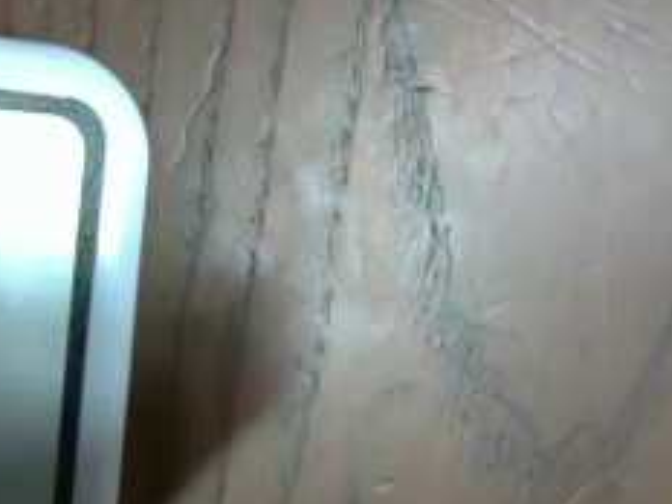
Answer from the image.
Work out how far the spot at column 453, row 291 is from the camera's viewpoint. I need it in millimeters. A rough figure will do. 146 mm
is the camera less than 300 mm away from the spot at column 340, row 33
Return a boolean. True
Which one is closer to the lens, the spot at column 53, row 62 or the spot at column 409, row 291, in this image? The spot at column 53, row 62
